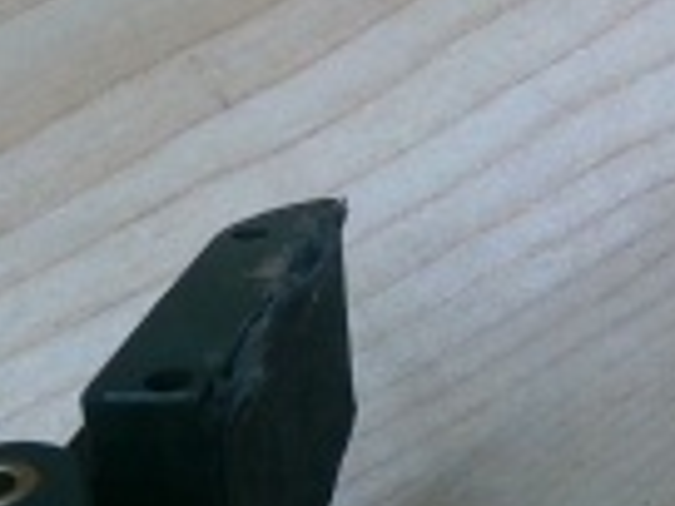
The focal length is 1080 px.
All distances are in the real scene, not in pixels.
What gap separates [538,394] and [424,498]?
0.017 meters

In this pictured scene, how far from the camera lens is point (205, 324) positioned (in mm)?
82

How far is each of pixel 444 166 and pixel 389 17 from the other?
0.083 feet

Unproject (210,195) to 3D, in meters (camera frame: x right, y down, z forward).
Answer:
(-0.015, -0.007, 0.140)

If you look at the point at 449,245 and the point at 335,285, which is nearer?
the point at 335,285

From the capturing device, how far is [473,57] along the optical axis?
0.471ft

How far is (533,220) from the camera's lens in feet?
0.428

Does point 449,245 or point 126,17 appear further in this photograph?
point 126,17

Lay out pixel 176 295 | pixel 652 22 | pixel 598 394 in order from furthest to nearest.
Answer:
pixel 652 22, pixel 598 394, pixel 176 295

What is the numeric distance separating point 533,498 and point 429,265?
0.103 feet

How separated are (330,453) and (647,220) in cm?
5.3

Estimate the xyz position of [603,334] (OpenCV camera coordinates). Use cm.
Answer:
(3.1, 0.9, 12.2)

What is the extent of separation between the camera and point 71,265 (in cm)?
13.9

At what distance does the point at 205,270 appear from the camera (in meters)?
0.092

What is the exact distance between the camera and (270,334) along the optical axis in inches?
3.26

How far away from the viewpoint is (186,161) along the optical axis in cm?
14.4

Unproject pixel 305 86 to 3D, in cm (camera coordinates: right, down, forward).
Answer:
(-0.3, -2.2, 14.6)

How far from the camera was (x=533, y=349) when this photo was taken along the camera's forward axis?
12.3cm

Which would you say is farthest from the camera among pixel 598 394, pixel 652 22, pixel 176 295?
pixel 652 22

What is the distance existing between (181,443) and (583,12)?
0.309ft

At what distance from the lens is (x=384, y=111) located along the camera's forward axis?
0.142 meters
